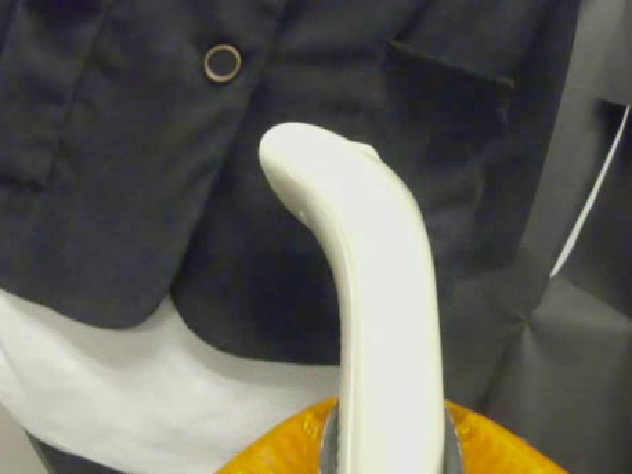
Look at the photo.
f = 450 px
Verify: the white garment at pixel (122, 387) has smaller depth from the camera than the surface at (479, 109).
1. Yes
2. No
2.
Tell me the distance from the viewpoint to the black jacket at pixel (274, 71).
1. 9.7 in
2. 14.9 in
1.
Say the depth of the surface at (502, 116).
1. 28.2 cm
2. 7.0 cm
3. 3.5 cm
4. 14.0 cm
1.
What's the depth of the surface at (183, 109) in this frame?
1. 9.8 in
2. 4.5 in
1.
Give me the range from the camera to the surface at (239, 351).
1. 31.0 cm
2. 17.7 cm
1.
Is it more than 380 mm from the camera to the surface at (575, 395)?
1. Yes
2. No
1.
